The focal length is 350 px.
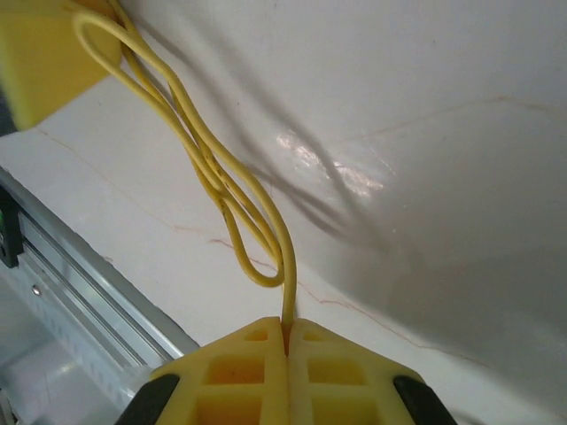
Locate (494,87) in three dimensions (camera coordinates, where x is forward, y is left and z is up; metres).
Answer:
(0.067, -0.042, 0.025)

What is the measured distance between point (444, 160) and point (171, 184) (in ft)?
0.322

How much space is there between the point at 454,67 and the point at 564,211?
3.6 centimetres

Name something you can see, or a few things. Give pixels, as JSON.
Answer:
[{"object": "cables", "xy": [285, 281]}]

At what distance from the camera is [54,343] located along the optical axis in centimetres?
30.9

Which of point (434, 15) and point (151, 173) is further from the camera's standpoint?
point (151, 173)

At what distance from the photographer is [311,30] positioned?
0.084m

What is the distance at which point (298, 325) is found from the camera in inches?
3.34

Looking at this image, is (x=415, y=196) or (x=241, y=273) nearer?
(x=415, y=196)

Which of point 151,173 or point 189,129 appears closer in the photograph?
point 189,129

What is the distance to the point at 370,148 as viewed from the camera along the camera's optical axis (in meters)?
0.086

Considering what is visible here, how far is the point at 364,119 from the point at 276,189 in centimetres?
3.5

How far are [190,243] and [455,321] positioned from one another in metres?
0.099

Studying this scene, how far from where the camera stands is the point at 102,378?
0.875 ft

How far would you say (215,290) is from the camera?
143mm

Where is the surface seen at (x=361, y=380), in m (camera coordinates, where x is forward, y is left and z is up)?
(0.067, -0.016, -0.032)

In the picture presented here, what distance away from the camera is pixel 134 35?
113 millimetres

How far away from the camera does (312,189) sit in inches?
3.92
